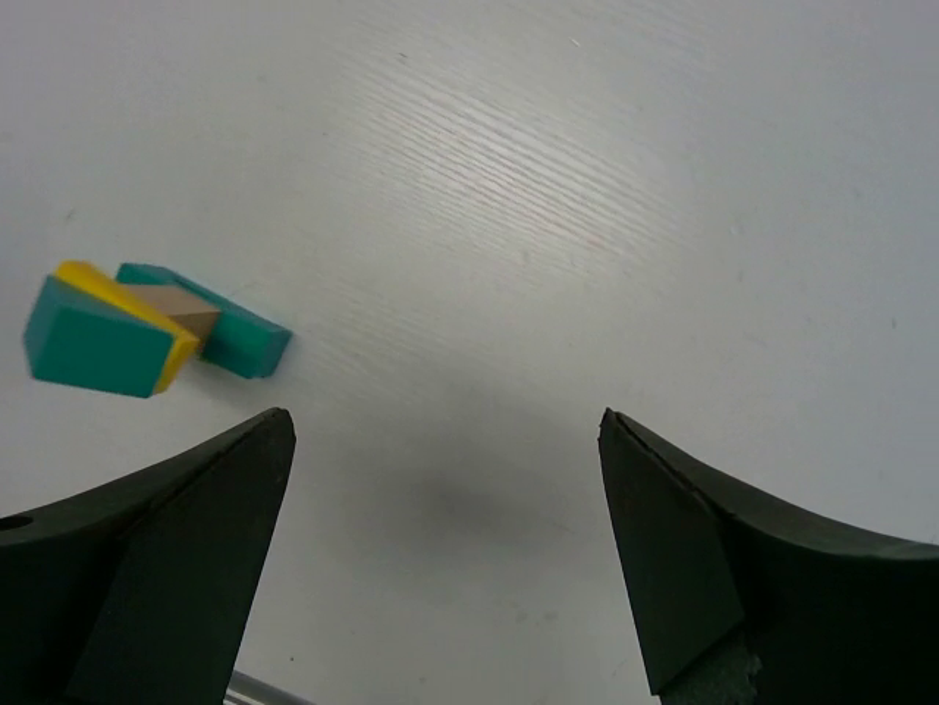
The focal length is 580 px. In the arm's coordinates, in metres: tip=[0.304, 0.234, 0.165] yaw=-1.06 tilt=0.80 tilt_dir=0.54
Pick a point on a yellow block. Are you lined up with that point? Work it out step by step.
Yellow block: at (82, 275)
Where the gripper would land if lowered vertically: (467, 369)
Error right in the image ≈ -0.129 m
Error up in the image ≈ 0.040 m
Image right, in the arm's axes = (cos(yaw), sin(yaw)) = (cos(-1.06), sin(-1.06)) = (0.489, -0.872)
Image up, in the arm's axes = (-sin(yaw), cos(yaw)) = (0.872, 0.489)
Move = error right × image right + error up × image up = -0.129 × (0.489, -0.872) + 0.040 × (0.872, 0.489) = (-0.028, 0.132) m
Target = tip + move = (0.304, 0.234) + (-0.028, 0.132) = (0.276, 0.366) m
Distance to move = √((-0.028)² + 0.132²) = 0.135 m
Lined up (within 0.02 m)? 0.135 ≥ 0.02, so no
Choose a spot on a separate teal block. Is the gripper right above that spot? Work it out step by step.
Separate teal block: at (245, 344)
Where the gripper would land if lowered vertically: (467, 369)
Error right in the image ≈ -0.100 m
Error up in the image ≈ 0.014 m
Image right, in the arm's axes = (cos(yaw), sin(yaw)) = (cos(-1.06), sin(-1.06)) = (0.489, -0.872)
Image up, in the arm's axes = (-sin(yaw), cos(yaw)) = (0.872, 0.489)
Move = error right × image right + error up × image up = -0.100 × (0.489, -0.872) + 0.014 × (0.872, 0.489) = (-0.037, 0.094) m
Target = tip + move = (0.304, 0.234) + (-0.037, 0.094) = (0.267, 0.328) m
Distance to move = √((-0.037)² + 0.094²) = 0.101 m
Lined up (within 0.02 m)? 0.101 ≥ 0.02, so no
